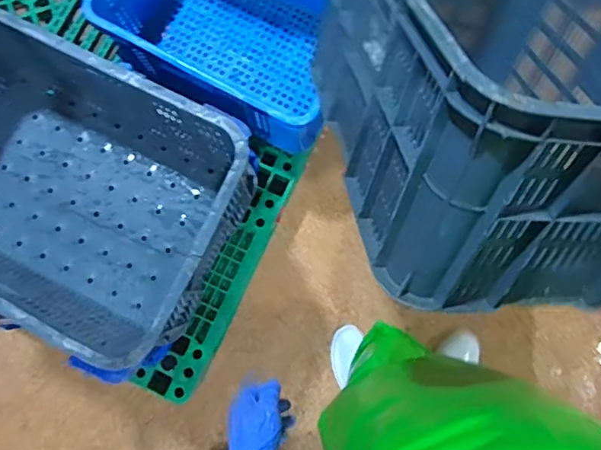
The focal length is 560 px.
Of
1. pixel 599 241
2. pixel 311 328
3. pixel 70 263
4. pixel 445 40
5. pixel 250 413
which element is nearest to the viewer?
pixel 445 40

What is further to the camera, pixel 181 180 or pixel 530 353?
pixel 530 353

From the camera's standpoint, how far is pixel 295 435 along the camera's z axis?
1.394 m

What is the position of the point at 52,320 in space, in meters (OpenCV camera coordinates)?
(-0.329, 0.125, 0.752)

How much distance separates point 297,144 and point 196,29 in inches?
15.09

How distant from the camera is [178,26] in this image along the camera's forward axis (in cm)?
130.2

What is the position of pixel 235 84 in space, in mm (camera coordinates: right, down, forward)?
(-154, -333, 1290)

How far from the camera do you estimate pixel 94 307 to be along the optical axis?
0.963 meters

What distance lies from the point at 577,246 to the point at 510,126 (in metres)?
0.198

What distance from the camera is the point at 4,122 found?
39.50 inches

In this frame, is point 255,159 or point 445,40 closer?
point 445,40

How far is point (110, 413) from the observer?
143.0cm

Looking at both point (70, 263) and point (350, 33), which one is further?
point (70, 263)

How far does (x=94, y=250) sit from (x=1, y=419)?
2.091 ft

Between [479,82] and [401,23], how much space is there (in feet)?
0.507

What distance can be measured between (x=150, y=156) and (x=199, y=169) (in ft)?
0.298

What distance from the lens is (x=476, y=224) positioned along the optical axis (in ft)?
1.610

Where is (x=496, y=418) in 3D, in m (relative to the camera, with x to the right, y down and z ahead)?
(0.183, 0.179, 0.547)

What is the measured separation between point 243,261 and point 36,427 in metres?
0.645

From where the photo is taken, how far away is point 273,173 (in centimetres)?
127.9

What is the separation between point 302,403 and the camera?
1389 mm

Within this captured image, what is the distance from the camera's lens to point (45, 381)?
1.407m

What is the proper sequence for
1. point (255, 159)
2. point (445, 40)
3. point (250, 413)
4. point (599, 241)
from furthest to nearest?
point (255, 159) > point (250, 413) > point (599, 241) > point (445, 40)
